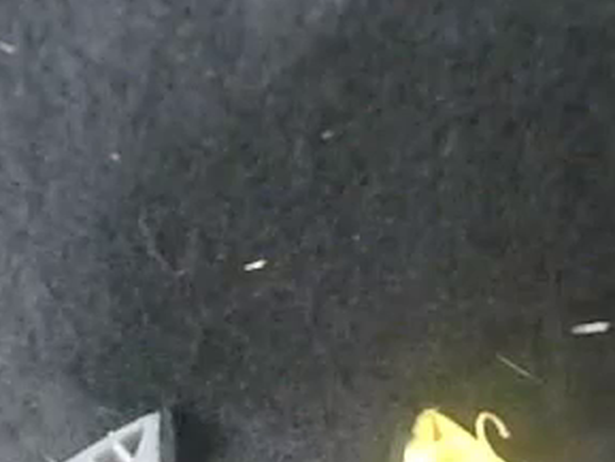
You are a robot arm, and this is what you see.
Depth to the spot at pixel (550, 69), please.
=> Its depth is about 4.0 inches.
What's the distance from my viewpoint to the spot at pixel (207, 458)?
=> The camera is 4.5 inches from the spot at pixel (207, 458).
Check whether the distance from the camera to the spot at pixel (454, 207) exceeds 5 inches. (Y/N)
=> N
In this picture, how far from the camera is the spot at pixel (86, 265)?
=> 4.1 inches from the camera.
